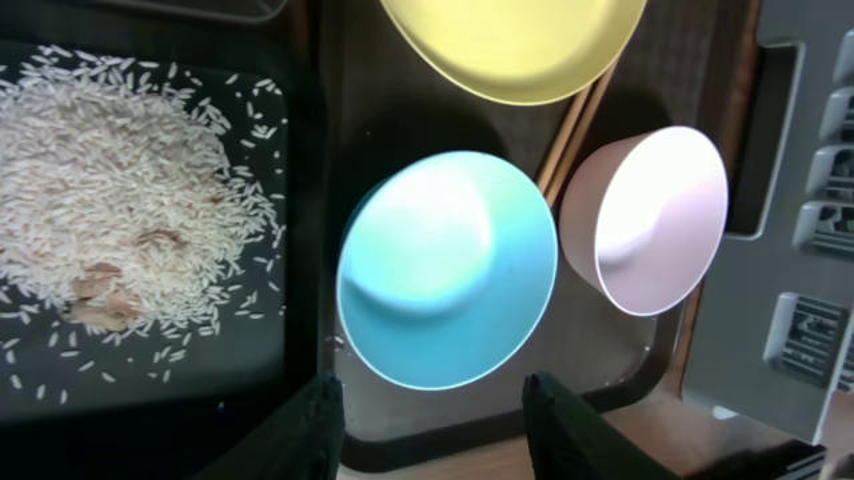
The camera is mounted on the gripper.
fingertip closer (the yellow plate seen at 523,51 or the blue bowl seen at 449,260):
the blue bowl
